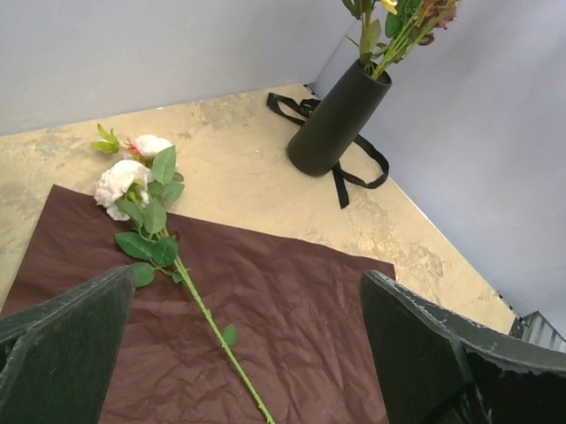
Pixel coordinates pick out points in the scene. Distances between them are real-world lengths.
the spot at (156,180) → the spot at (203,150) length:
16.4 cm
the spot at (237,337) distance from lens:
47.5 cm
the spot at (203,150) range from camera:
64.2 cm
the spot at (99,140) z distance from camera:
55.0 cm
